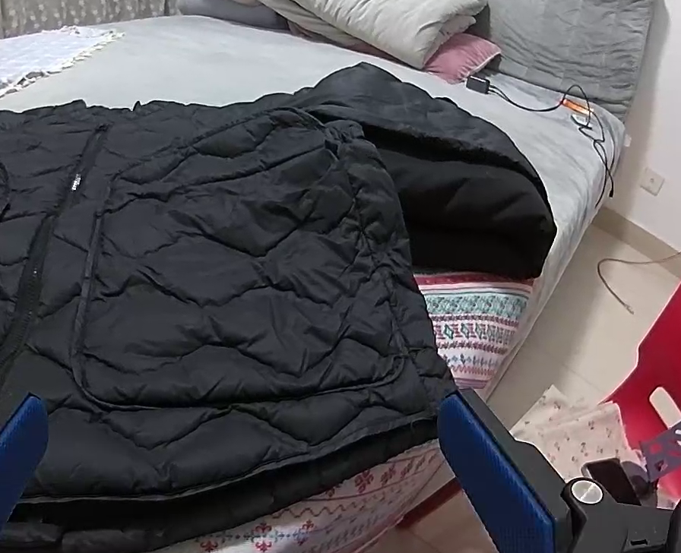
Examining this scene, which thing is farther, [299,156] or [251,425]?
[299,156]

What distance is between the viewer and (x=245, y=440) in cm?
23.5

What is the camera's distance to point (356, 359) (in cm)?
30.7

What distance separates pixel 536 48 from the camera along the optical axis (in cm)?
164.4

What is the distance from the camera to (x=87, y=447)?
0.194 m

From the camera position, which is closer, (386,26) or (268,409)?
(268,409)

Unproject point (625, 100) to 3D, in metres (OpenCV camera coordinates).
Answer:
(1.206, -0.676, 1.537)

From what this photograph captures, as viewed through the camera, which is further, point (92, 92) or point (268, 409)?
point (92, 92)

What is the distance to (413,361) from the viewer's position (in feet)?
1.075

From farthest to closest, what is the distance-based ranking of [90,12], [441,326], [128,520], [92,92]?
[90,12]
[92,92]
[441,326]
[128,520]

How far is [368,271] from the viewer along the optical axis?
0.377 meters

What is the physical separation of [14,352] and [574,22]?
2.042 m

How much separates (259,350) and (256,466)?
7.9 centimetres

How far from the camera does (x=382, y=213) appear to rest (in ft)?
1.342

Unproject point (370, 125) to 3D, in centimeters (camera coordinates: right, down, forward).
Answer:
(3.5, -15.7, 46.9)

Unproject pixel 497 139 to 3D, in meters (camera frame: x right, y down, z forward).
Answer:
(0.199, -0.163, 0.530)

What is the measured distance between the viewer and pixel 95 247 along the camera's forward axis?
313mm

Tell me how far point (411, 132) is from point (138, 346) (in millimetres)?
349

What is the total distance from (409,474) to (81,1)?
3145 mm

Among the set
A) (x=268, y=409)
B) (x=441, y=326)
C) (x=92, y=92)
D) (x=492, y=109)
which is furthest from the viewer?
(x=492, y=109)

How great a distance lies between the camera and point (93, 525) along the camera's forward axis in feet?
0.583

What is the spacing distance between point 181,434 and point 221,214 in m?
0.204

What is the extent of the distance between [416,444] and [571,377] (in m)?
0.992
